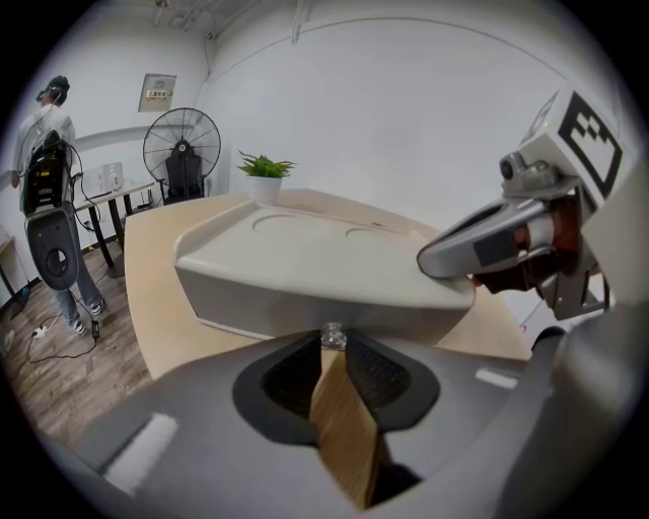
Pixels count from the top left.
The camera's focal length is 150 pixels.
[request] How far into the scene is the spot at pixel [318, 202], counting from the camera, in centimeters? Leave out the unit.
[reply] 66.5
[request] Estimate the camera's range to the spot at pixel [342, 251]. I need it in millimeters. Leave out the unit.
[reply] 133
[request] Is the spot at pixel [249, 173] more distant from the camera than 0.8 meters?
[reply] No
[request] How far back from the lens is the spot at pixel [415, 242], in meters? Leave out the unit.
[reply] 0.176
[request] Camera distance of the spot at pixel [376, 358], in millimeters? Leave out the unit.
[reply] 66
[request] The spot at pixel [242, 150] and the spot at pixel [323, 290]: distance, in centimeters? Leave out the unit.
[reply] 177.5
